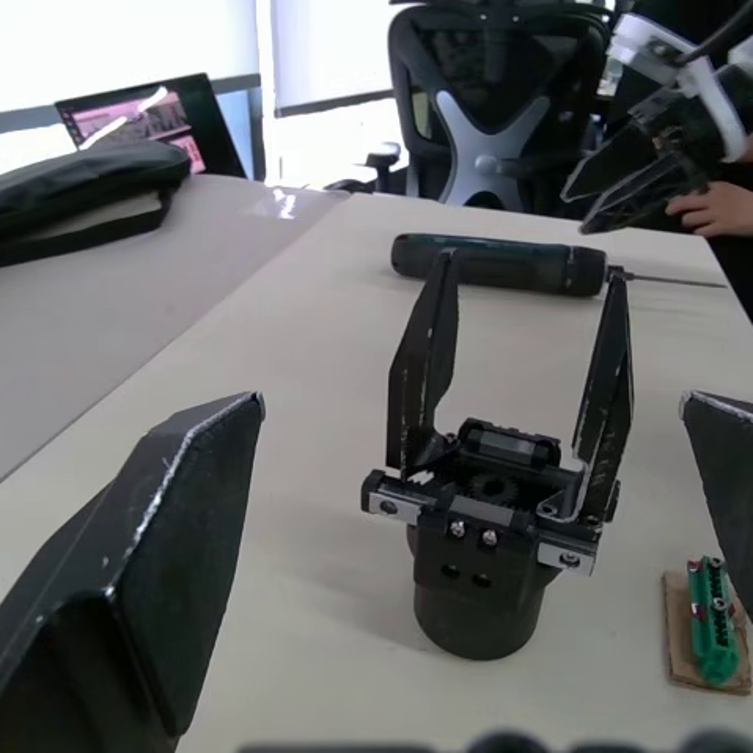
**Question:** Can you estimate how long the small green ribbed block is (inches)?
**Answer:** The longest visible dimension of the small green ribbed block is 2 in.

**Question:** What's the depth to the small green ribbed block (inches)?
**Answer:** Relative to the camera, the small green ribbed block sits at a depth of 9 in.

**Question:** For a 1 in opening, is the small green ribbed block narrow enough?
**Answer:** yes

